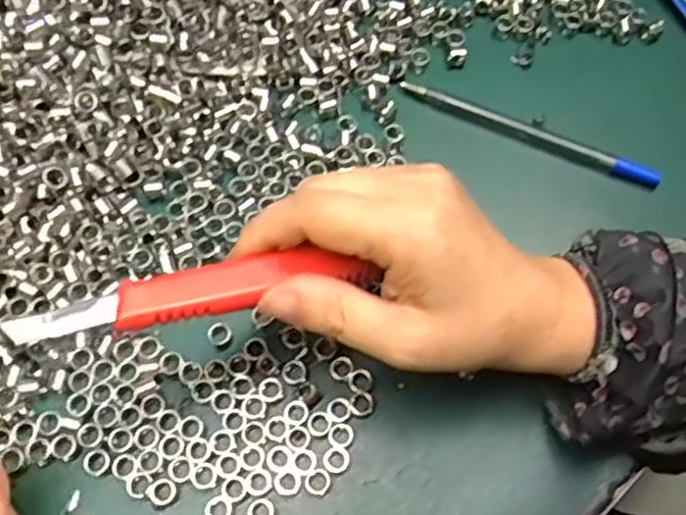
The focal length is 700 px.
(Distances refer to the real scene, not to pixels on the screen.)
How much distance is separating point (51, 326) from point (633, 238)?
0.213 m

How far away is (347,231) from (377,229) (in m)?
0.010

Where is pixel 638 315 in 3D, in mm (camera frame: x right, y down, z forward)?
(110, 21, 253)

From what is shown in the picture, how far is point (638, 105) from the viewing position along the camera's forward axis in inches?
16.75

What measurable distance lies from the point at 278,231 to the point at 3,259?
15.4 cm

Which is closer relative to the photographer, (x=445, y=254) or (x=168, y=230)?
(x=445, y=254)

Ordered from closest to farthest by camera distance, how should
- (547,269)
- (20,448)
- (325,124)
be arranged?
(547,269) → (20,448) → (325,124)

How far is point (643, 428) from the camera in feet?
0.907

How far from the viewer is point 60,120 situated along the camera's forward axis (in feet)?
1.102

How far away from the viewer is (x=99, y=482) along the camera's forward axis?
29.6cm

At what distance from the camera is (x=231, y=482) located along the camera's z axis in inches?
11.45

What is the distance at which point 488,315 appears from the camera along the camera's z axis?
24.1cm

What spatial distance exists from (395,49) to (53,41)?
17.0cm

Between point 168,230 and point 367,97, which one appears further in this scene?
point 367,97

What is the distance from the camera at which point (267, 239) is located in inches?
9.58

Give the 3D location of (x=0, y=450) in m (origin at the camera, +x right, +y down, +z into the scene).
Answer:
(-0.141, 0.080, 0.296)

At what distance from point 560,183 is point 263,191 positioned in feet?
0.512

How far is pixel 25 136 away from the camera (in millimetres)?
328

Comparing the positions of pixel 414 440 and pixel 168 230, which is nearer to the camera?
pixel 414 440

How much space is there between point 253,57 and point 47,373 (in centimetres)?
18.4

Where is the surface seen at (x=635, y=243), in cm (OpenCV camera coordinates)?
(11.6, -0.5, 27.1)

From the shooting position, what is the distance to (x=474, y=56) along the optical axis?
384mm

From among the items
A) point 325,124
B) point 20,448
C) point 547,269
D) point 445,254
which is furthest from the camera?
point 325,124
